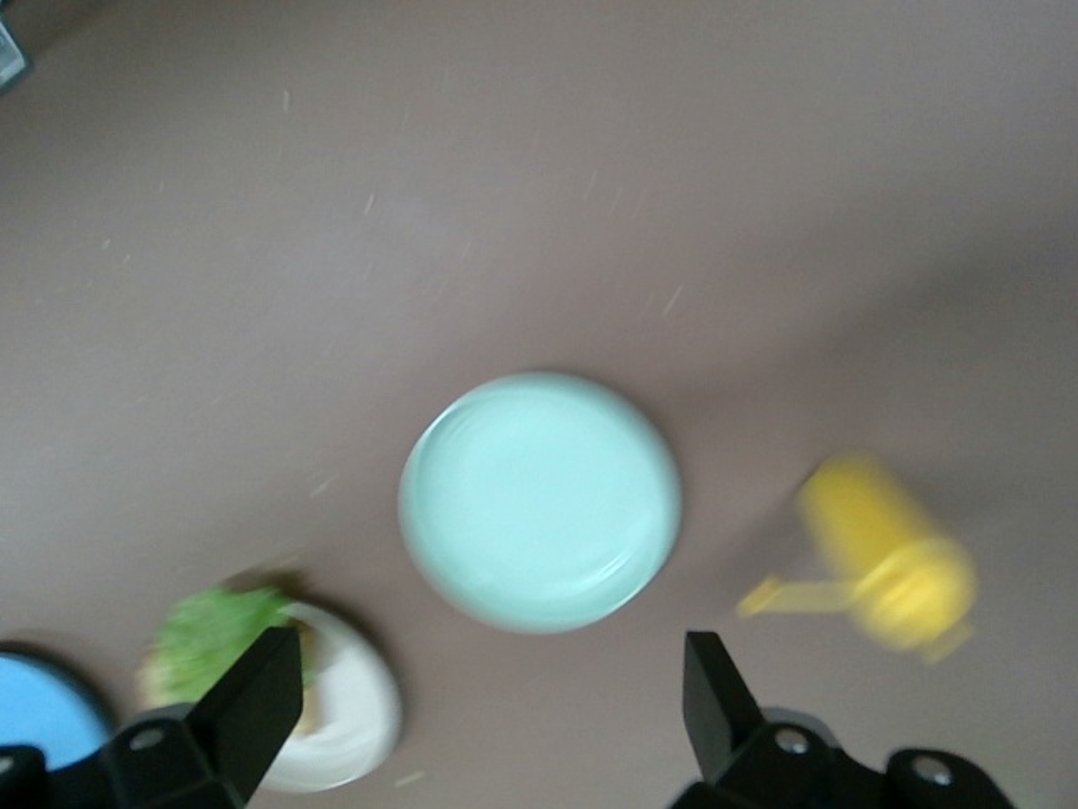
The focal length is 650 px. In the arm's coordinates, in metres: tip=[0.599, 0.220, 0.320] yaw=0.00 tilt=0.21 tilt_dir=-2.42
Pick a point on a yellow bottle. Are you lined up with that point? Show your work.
Yellow bottle: at (903, 582)
Spot straight below the gripper: (595, 376)
Error right in the image ≈ 0.173 m
Error up in the image ≈ -0.078 m
Image right, in the arm's axes = (cos(yaw), sin(yaw)) = (cos(0.00), sin(0.00)) = (1.000, 0.000)
Image up, in the arm's axes = (-sin(yaw), cos(yaw)) = (0.000, 1.000)
Move = error right * image right + error up * image up = 0.173 * (1.000, 0.000) + (-0.078) * (0.000, 1.000) = (0.173, -0.078) m
Goal = tip + move = (0.599, 0.220) + (0.173, -0.078) = (0.772, 0.142) m
Distance to move = sqrt(0.173^2 + (-0.078)^2) = 0.190 m
Lined up (within 0.02 m)? 0.190 >= 0.02, so no
